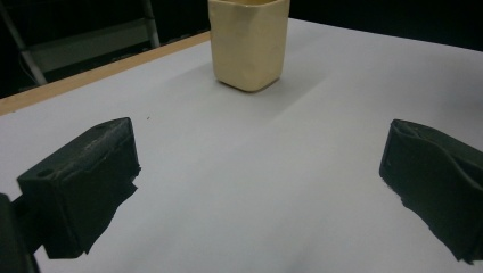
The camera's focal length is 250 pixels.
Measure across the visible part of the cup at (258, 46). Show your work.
Physical size ≈ 9.6 cm
Edges: (211, 46), (284, 46)
Size in the image = 284 − 211 = 73 px
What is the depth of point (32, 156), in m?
0.244
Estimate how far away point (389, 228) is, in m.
0.184
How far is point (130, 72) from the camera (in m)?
0.397
